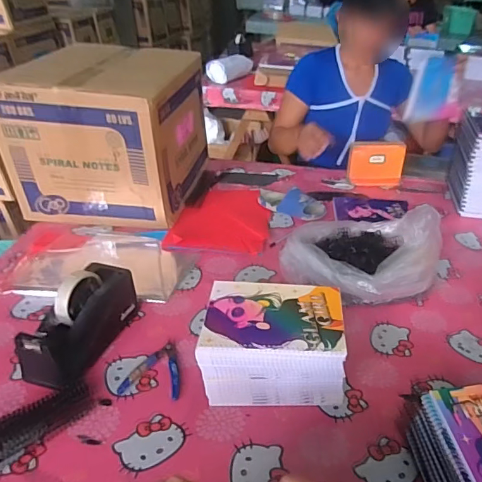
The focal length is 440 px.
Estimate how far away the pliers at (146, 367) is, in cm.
68.3
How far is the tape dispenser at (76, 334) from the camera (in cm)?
68.2
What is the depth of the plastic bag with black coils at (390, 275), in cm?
87.6
